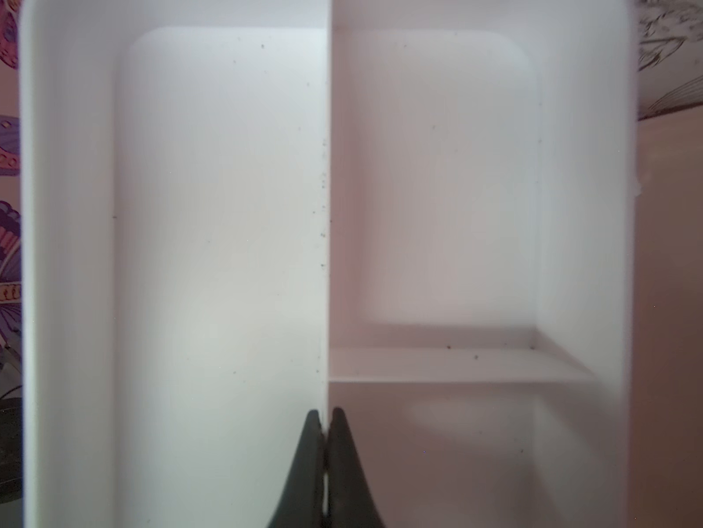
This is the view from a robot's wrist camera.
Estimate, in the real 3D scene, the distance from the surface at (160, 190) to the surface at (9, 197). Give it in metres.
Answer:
0.629 metres
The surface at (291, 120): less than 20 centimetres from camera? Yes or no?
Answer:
yes
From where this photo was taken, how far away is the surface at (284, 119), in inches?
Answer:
4.1 inches
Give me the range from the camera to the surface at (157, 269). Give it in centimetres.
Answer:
9.9 centimetres
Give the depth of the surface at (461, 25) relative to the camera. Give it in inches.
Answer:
4.3 inches
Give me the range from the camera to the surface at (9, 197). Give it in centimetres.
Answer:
44.8 centimetres
